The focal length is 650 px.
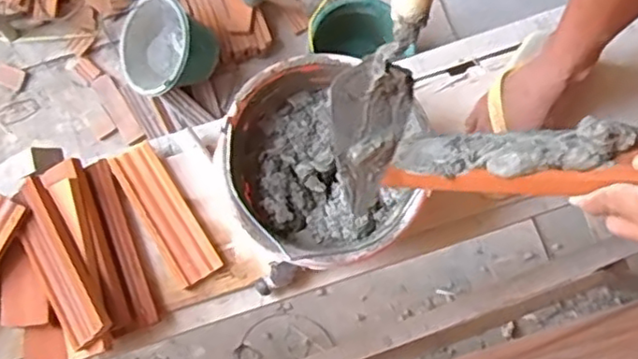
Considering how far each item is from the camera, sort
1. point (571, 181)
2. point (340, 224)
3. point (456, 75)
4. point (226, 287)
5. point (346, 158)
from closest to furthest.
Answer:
point (571, 181) < point (346, 158) < point (340, 224) < point (226, 287) < point (456, 75)

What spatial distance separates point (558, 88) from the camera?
2.767 feet

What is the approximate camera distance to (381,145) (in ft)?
1.801

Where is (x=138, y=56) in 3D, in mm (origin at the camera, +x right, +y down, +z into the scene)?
(-511, -348, 1826)

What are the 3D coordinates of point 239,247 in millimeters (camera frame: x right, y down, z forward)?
(-107, 91, 862)

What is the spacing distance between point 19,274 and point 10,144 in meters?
1.242

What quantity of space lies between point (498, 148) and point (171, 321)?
50.9 cm

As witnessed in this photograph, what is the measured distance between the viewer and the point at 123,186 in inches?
34.19

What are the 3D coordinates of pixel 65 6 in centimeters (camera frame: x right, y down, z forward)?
(-76.9, -52.7, 195.4)

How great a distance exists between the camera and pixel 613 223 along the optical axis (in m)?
0.452

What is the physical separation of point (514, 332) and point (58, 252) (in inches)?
55.34

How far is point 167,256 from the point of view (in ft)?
2.783

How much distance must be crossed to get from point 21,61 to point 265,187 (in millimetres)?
1484

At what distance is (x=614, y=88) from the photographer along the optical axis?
95.4 cm

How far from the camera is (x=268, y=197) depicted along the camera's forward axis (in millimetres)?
775

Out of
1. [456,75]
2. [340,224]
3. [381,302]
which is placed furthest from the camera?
[381,302]

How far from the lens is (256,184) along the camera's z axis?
79.1cm

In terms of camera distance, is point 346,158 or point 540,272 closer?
point 346,158

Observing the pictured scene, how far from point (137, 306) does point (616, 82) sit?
74.3cm

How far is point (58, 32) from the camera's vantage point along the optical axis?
1.952 m

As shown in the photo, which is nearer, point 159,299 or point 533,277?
point 159,299

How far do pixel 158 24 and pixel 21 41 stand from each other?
1.485 feet
